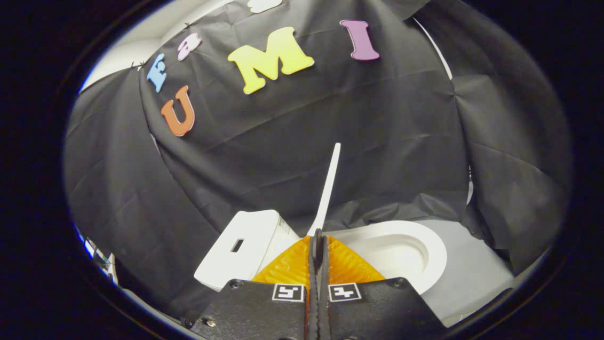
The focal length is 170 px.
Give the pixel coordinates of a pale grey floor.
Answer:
(469,278)

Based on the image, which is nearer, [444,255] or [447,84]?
[444,255]

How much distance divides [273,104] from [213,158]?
59.6 cm

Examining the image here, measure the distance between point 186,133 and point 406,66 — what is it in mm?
1433

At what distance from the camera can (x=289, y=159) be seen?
39.75 inches

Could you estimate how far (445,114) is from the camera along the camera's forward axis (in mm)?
637

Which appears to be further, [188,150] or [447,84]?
[188,150]

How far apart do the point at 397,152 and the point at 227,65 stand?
116.7 centimetres

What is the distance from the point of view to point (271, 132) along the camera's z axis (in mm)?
928

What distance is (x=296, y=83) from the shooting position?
766mm

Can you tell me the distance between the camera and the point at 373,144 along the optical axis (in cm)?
89.2

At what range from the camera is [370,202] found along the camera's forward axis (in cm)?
110.1

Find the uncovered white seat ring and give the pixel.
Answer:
[430,252]

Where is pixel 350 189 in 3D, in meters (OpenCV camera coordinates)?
(0.313, 0.147, 1.075)

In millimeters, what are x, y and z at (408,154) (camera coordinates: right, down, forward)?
(621, -105, 867)

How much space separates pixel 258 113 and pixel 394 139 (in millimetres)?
774

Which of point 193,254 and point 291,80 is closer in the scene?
point 291,80

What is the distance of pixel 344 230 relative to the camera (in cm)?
56.3

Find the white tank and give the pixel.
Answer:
[240,246]

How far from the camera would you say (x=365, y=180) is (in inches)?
40.22

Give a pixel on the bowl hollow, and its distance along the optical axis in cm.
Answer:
(395, 252), 38.9 cm
